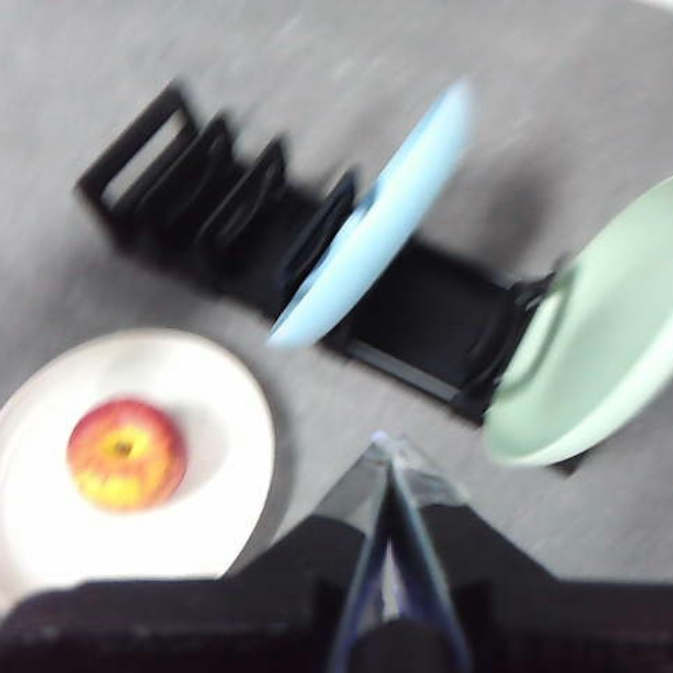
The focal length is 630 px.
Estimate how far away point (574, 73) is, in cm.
60.5
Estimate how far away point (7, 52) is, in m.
0.64
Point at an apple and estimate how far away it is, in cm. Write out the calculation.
Location: (125, 456)
Edges: (101, 404), (151, 505)
Apparent size = √((151 - 101)² + (505 - 404)²) = 113 px
Actual size ≈ 6.9 cm
Depth = focal length × actual size / apparent size = 630 × 6.9 / 113 = 38.5 cm
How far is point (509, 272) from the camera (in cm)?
50.9
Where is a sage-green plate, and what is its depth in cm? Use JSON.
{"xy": [621, 318], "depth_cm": 37.6}
